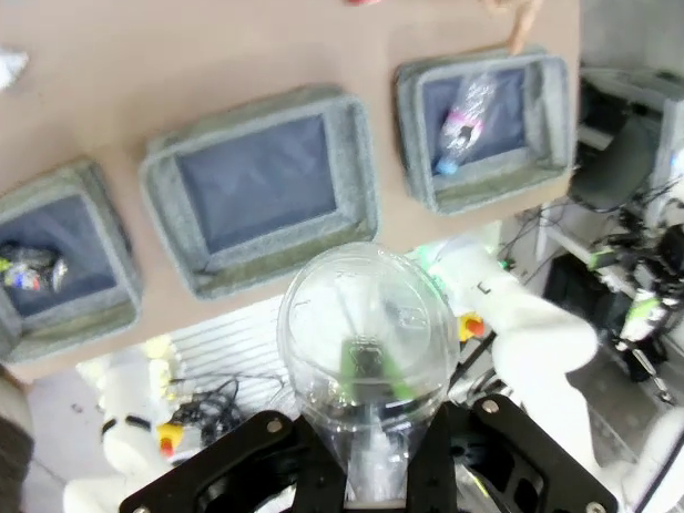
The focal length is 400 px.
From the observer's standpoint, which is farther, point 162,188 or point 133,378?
point 133,378

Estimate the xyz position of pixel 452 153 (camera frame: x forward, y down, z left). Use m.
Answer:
(0.599, -0.162, -0.173)

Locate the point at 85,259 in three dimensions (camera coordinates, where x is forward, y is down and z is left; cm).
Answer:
(51.0, 0.4, 37.8)

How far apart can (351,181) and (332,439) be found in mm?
516

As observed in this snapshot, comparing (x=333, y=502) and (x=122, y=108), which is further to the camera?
(x=122, y=108)

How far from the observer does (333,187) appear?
59.6 cm

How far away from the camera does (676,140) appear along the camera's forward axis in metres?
1.109

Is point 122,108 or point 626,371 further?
point 626,371

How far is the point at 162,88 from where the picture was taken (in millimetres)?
445

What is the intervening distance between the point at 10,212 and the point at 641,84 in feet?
6.694

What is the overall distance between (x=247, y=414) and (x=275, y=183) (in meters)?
0.703

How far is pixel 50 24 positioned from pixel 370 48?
0.435 metres

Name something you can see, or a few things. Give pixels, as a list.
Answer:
- clear plastic cup (364,306)

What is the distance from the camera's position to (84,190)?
1.296ft

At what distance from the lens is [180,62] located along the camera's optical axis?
1.431ft

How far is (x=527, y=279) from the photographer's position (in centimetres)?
239.0

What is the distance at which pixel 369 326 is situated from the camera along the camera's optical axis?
10.7 centimetres

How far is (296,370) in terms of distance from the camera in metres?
0.103
